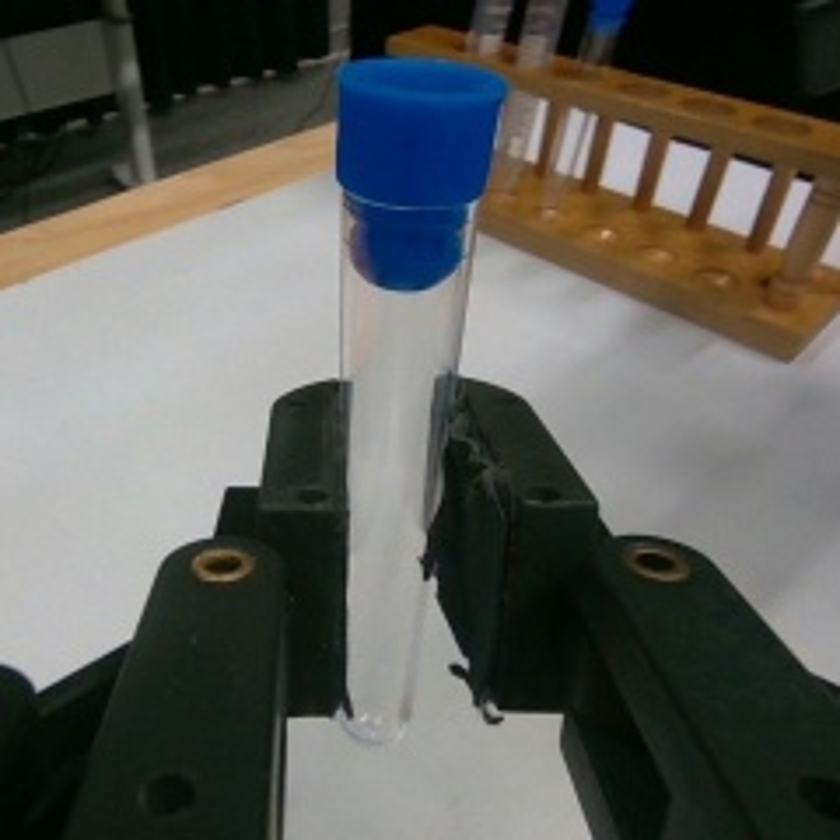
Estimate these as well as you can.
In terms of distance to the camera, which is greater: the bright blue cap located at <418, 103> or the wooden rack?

The wooden rack, I'd say.

